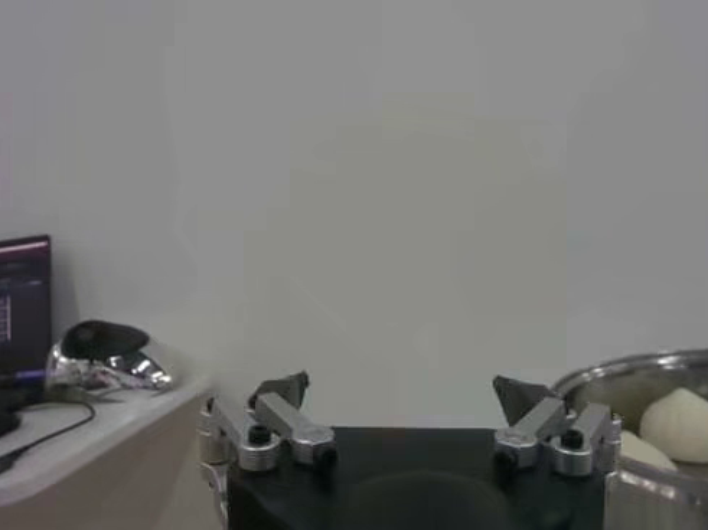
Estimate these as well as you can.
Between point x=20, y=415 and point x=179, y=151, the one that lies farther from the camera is point x=179, y=151.
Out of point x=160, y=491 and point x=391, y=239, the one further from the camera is point x=160, y=491.
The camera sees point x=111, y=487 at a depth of 82.1 cm.
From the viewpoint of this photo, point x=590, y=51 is 62.1 cm away.
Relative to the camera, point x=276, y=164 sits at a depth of 72.9 cm.
